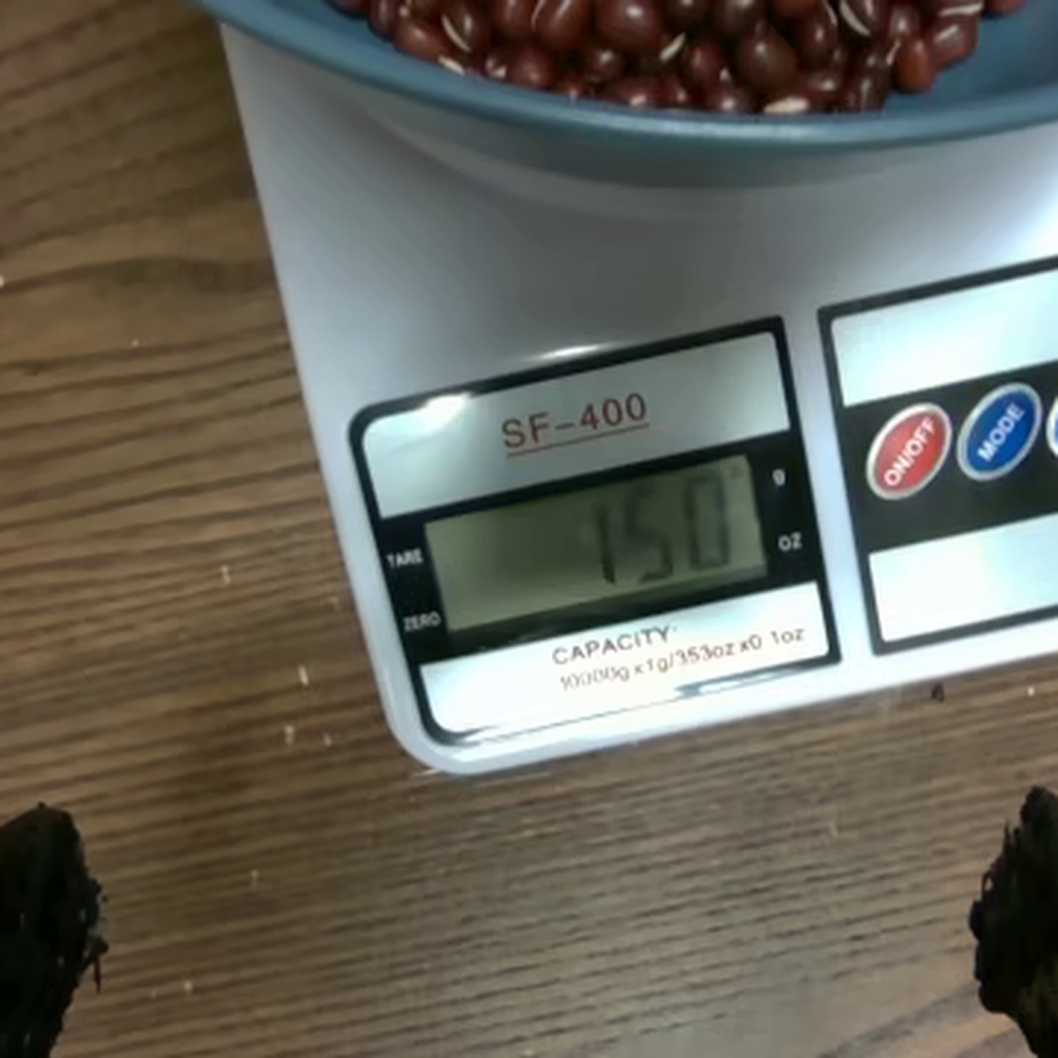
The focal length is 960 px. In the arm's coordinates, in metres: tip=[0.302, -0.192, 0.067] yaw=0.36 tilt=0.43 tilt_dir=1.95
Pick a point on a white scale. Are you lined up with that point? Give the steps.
White scale: at (812, 442)
Where the gripper would land: (557, 729)
Error right in the image ≈ 0.039 m
Error up in the image ≈ 0.046 m
Image right, in the arm's axes = (cos(yaw), sin(yaw)) = (cos(0.36), sin(0.36)) = (0.936, 0.352)
Image up, in the arm's axes = (-sin(yaw), cos(yaw)) = (-0.352, 0.936)
Move = error right × image right + error up × image up = 0.039 × (0.936, 0.352) + 0.046 × (-0.352, 0.936) = (0.020, 0.057) m
Goal = tip + move = (0.302, -0.192) + (0.020, 0.057) = (0.322, -0.135) m
Distance to move = √(0.020² + 0.057²) = 0.060 m
Lined up (within 0.02 m)? 0.060 ≥ 0.02, so no
